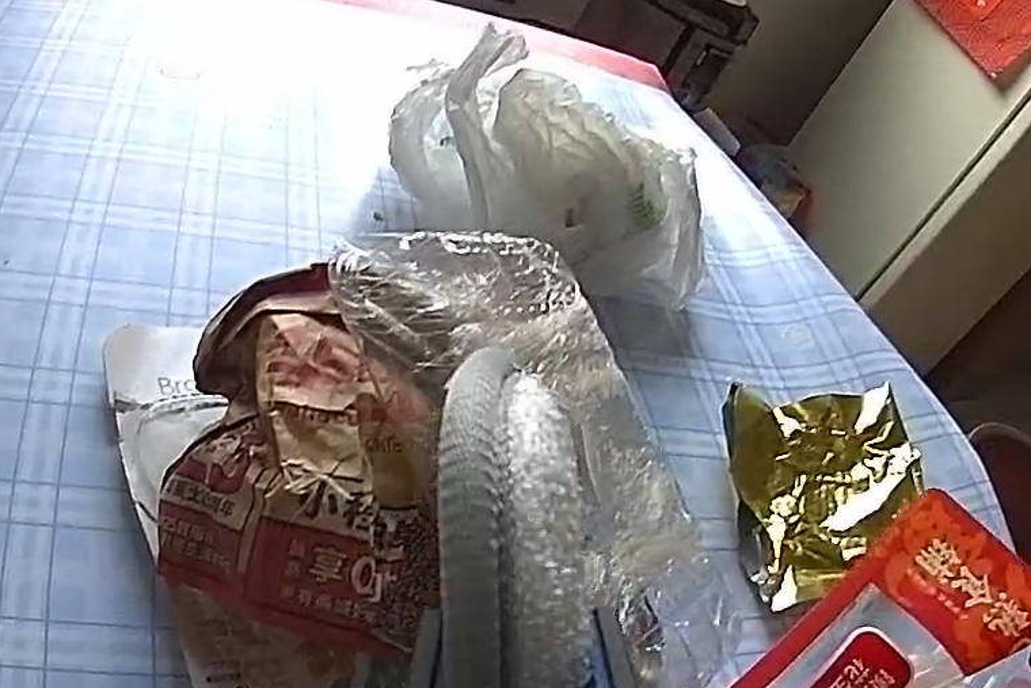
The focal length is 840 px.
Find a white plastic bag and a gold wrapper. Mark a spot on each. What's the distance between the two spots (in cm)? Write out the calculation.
White plastic bag: pixel (497, 143), depth ≈ 37.5 cm
Gold wrapper: pixel (828, 467), depth ≈ 40.8 cm
Gap across the image ≈ 22.8 cm
Depth gap = 40.8 − 37.5 = 3.3 cm
Straight-line distance = √(gap across the image² + depth gap²) = √(22.8² + 3.3²) = 23.0 cm
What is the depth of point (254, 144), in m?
0.41
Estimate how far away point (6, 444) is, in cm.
25.5
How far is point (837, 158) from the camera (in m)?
1.74
